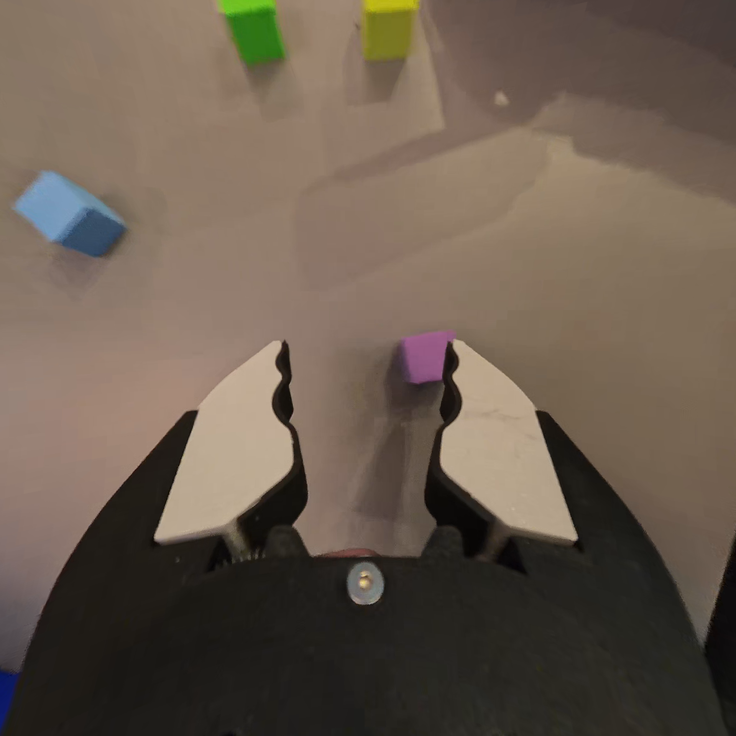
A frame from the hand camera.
**Question:** Please determine how far apart the yellow-green cube located at [388, 30] and the grey table located at [398, 239] are.
**Answer:** approx. 10.3 centimeters

**Question:** How far into the scene is the purple foam cube located at [424, 356], counting from the camera?
**Answer:** approx. 15.9 centimeters

**Question:** I want to know how far the light blue cube located at [69, 213] is from the camera.
**Answer:** approx. 14.9 centimeters

**Question:** Need depth of the spot at [483, 496] from the camera.
**Answer:** approx. 6.6 centimeters

**Question:** please estimate depth for the grey table located at [398, 239]
**Answer:** approx. 18.2 centimeters

**Question:** camera to the spot at [132, 339] distance pls
**Answer:** approx. 17.7 centimeters

**Question:** Next: depth of the yellow-green cube located at [388, 30] minus depth of the spot at [294, 450].
**Answer:** approx. 8.6 centimeters

**Question:** Of the green cube located at [255, 30] and the spot at [702, 97], which one is farther from the camera?
**Answer:** the spot at [702, 97]

